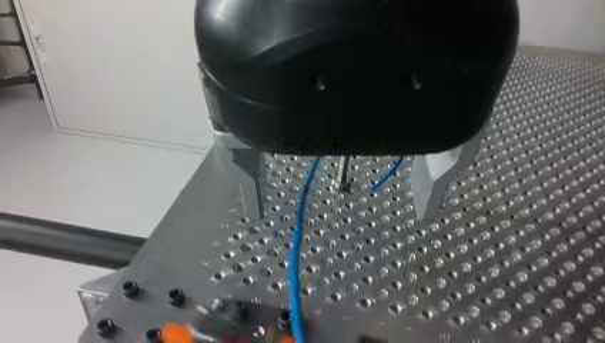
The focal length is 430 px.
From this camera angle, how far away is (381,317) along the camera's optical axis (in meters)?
0.280

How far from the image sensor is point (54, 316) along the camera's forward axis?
1068 mm

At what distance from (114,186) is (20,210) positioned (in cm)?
27.2

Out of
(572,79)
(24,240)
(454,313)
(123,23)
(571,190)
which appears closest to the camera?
(454,313)

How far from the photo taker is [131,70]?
1467 millimetres

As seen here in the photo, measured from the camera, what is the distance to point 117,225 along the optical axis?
1301 millimetres

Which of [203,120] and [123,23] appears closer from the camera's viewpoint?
[123,23]

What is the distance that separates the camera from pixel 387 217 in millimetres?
364

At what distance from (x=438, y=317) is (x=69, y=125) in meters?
1.717

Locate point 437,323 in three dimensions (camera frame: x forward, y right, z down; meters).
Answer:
(0.279, 0.083, 0.089)

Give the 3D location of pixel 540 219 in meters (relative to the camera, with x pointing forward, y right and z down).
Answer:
(0.376, 0.201, 0.030)

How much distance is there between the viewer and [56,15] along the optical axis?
1.395m

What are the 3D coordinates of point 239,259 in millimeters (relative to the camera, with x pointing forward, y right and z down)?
(311, -49, 53)

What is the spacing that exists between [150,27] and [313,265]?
4.214 feet

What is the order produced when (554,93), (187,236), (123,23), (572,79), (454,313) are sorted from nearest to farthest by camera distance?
1. (454,313)
2. (187,236)
3. (554,93)
4. (572,79)
5. (123,23)

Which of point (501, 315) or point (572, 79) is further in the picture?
point (572, 79)

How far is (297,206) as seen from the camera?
1.196 ft

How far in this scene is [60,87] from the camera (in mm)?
1555

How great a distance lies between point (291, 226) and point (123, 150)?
1.439 metres

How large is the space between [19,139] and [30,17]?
459 mm

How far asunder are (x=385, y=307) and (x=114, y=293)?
0.175 m

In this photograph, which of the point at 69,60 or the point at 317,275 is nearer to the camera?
the point at 317,275

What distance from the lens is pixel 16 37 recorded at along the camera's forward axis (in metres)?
1.704
